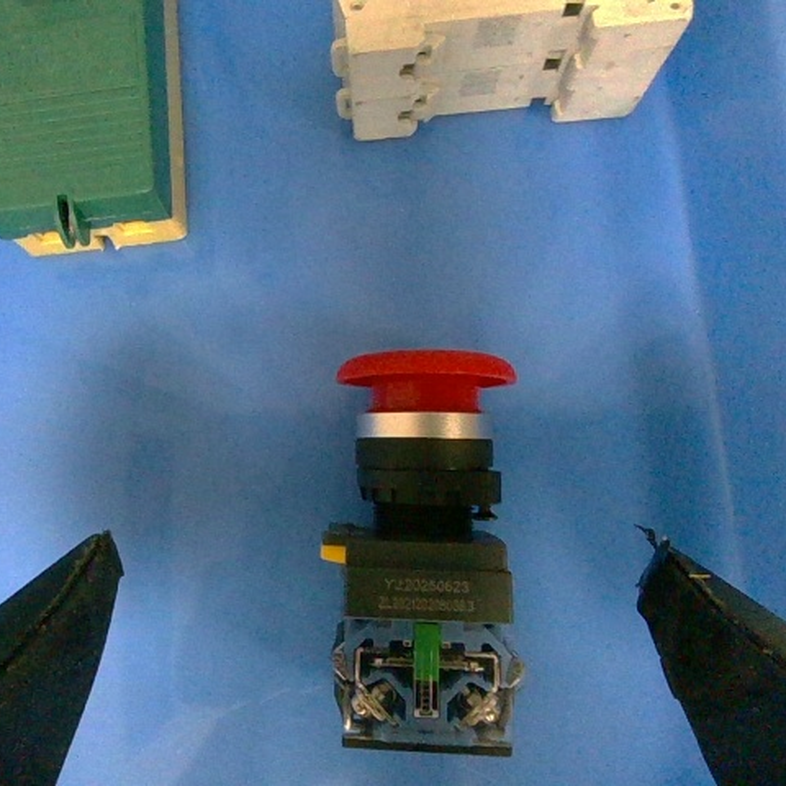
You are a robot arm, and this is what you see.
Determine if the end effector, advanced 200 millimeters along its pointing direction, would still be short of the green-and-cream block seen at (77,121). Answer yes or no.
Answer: no
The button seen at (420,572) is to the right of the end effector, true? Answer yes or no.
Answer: yes
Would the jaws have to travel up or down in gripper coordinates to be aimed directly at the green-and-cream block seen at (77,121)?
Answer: up
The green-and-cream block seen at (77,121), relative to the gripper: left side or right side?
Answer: left
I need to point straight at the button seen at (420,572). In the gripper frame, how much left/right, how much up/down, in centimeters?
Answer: right by 1.1, down by 2.1
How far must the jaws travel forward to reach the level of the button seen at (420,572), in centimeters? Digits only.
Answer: 1.5
